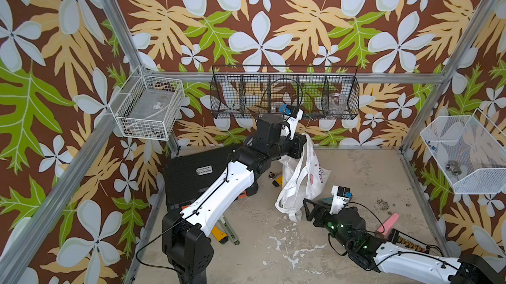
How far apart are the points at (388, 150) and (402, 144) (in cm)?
7.4
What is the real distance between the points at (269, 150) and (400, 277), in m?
0.65
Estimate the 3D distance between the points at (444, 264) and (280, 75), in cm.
78.7
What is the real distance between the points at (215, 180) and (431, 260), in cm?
49.5
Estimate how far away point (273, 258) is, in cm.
88.6
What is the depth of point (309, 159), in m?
0.79
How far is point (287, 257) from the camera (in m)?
0.88
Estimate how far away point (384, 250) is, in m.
0.60
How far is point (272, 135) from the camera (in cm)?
60.4
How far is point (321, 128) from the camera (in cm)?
118.2
